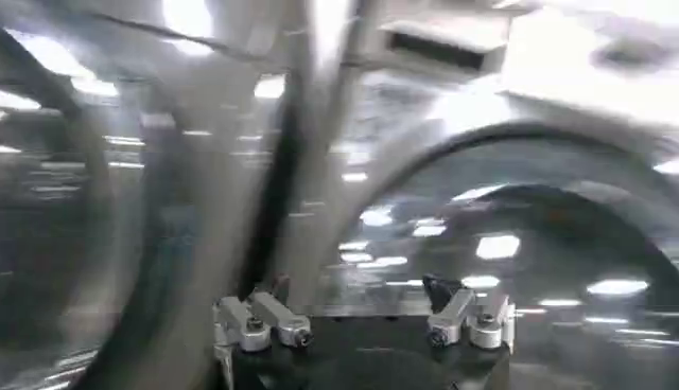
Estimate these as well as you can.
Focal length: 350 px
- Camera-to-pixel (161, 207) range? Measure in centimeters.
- 50.3 centimeters
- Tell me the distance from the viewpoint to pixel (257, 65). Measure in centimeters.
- 51.1 centimeters
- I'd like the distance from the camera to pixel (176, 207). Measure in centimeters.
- 50.5 centimeters
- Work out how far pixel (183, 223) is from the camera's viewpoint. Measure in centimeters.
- 50.5 centimeters
